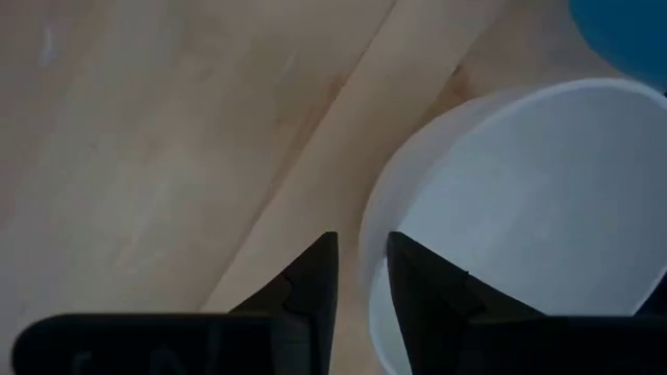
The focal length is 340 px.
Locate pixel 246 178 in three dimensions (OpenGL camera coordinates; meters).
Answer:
(-0.044, 0.006, -0.167)

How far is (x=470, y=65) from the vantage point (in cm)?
18.2

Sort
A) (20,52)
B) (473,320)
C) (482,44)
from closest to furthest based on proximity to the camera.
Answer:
(473,320) < (20,52) < (482,44)

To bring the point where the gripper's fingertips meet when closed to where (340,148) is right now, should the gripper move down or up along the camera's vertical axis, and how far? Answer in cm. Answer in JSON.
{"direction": "up", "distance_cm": 4.1}

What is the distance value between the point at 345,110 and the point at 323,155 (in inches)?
1.00

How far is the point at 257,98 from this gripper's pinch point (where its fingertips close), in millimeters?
88

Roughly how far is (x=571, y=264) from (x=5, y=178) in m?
0.266

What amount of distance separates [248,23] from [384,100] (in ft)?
0.243

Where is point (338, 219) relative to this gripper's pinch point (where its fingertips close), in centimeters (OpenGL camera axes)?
(-0.9, 0.3, -8.5)

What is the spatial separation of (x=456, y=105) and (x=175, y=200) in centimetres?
15.7

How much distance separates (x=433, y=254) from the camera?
86 millimetres

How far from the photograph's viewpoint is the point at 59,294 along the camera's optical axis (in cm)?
16.0

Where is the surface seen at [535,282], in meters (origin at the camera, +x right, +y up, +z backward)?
(0.110, -0.051, -0.185)

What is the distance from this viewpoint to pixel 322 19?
0.149 metres

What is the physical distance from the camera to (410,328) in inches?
3.32

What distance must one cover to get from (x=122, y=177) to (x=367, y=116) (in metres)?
0.118

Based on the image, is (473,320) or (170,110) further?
(170,110)

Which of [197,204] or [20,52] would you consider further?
[197,204]

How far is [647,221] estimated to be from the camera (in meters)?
0.157

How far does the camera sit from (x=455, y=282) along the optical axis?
69 mm

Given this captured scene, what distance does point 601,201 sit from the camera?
16.7cm

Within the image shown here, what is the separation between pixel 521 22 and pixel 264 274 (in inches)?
7.87

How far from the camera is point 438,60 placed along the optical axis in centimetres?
17.5

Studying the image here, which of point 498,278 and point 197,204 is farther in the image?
point 498,278

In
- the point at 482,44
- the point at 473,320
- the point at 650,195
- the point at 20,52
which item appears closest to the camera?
the point at 473,320

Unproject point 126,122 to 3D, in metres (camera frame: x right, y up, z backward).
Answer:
(-0.087, 0.029, -0.140)

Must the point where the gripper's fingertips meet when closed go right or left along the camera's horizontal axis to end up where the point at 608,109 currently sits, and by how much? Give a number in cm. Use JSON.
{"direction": "right", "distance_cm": 10.7}
